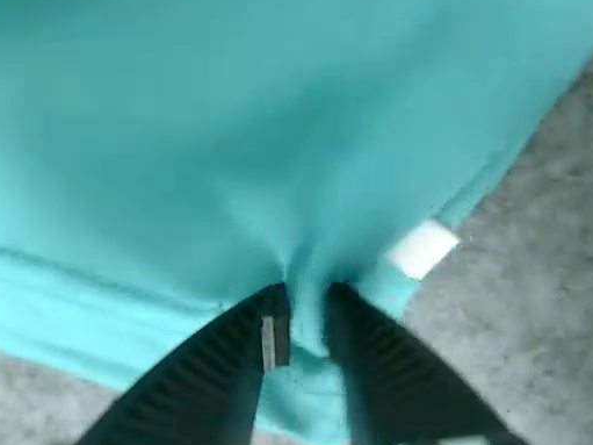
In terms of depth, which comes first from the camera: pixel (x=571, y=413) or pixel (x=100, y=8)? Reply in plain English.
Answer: It looks like pixel (x=100, y=8) is nearer.
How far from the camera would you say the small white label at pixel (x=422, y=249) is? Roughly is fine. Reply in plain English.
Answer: The small white label at pixel (x=422, y=249) sits about 12 centimetres away.
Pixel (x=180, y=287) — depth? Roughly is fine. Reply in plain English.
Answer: 13 centimetres or so.
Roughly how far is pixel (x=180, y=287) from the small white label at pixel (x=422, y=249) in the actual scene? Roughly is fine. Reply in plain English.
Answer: 6 centimetres
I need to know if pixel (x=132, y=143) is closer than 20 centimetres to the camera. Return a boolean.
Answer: True
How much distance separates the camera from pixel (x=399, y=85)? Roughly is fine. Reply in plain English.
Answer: That's 11 centimetres.
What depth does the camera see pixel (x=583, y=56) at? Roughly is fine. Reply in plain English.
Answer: Roughly 11 centimetres from the viewpoint.
